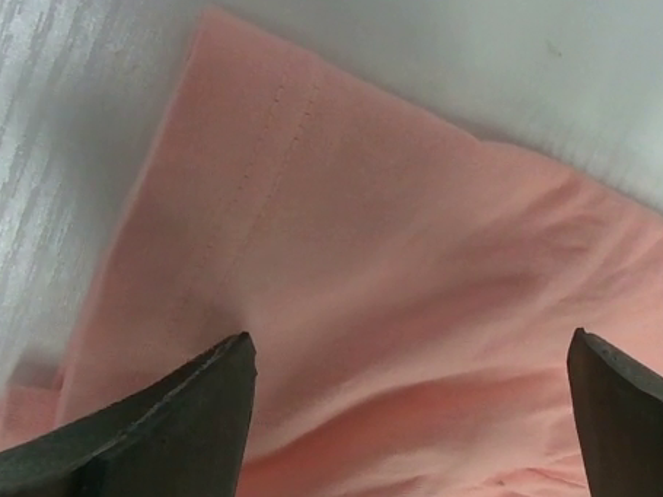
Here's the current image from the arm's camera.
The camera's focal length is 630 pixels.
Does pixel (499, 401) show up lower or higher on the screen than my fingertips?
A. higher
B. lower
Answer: B
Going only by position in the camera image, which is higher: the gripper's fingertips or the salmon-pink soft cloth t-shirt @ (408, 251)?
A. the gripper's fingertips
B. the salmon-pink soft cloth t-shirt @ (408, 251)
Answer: B
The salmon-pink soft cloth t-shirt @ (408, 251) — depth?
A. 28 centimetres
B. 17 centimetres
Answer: B
